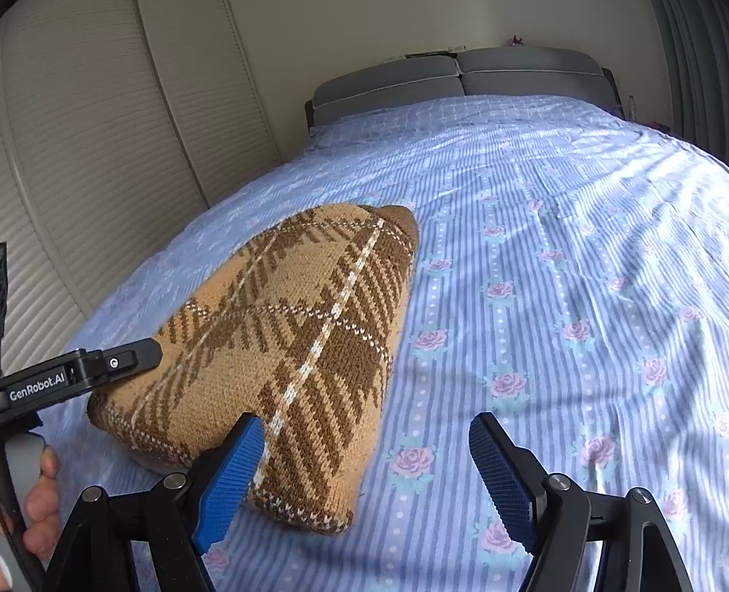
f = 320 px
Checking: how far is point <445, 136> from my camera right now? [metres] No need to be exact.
0.74 metres
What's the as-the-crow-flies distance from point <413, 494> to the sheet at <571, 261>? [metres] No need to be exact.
0.22 metres
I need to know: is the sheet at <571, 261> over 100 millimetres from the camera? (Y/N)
Y
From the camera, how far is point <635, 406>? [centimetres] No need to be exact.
13 centimetres
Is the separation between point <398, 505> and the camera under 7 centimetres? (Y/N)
N
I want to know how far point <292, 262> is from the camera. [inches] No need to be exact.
8 inches
